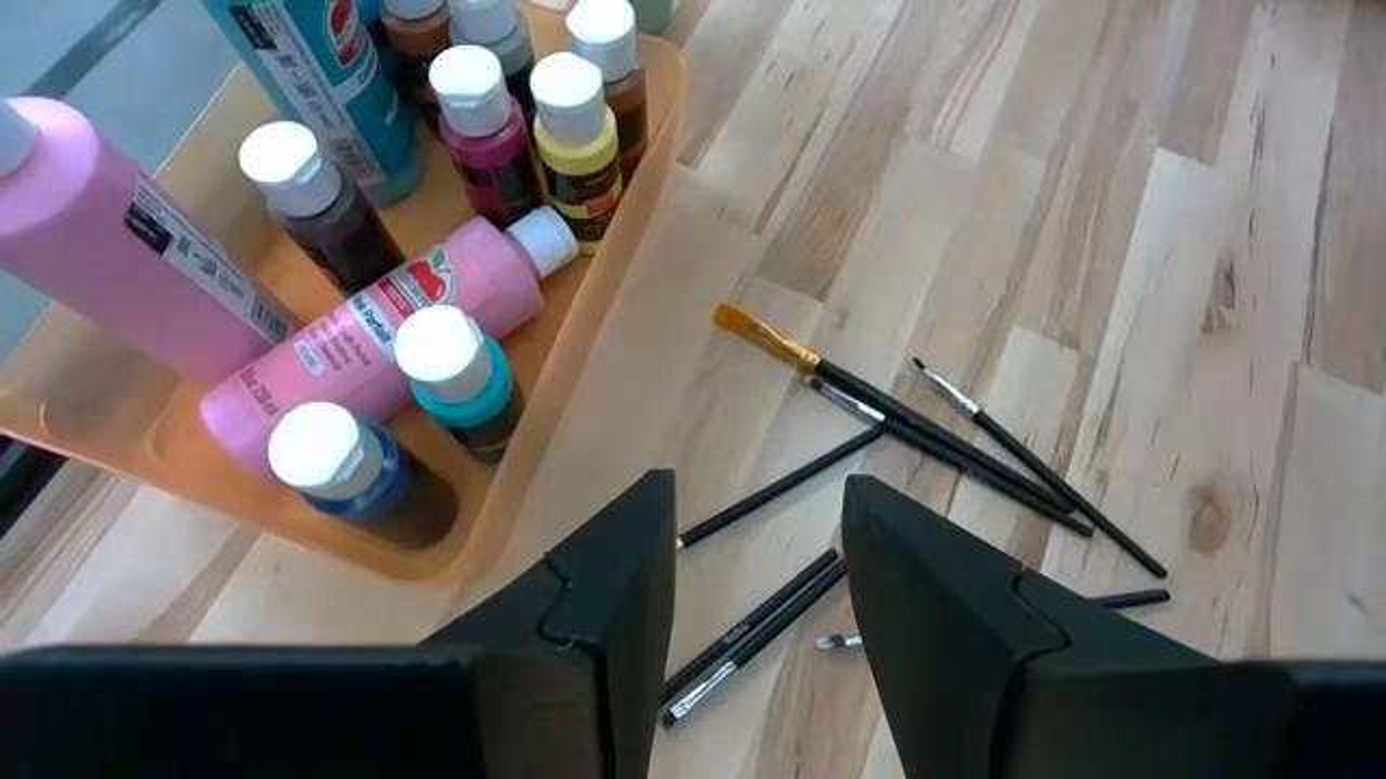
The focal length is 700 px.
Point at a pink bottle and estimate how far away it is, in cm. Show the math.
Location: (102, 245)
Opposite edges: (67, 305), (164, 195)
Apparent size = √((164 − 67)² + (305 − 195)²) = 147 px
True size ≈ 4.6 cm
Distance from the camera = focal length × true size / apparent size = 700 × 4.6 / 147 = 21.9 cm
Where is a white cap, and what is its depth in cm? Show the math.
Location: (286, 165)
Opposite edges: (262, 192), (320, 146)
Apparent size = √((320 − 262)² + (192 − 146)²) = 74 px
True size ≈ 2.6 cm
Distance from the camera = focal length × true size / apparent size = 700 × 2.6 / 74 = 24.6 cm
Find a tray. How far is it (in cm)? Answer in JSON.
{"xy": [94, 403], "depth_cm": 28.7}
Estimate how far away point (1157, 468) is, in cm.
32.2
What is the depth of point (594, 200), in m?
0.307
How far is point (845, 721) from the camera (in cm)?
27.9
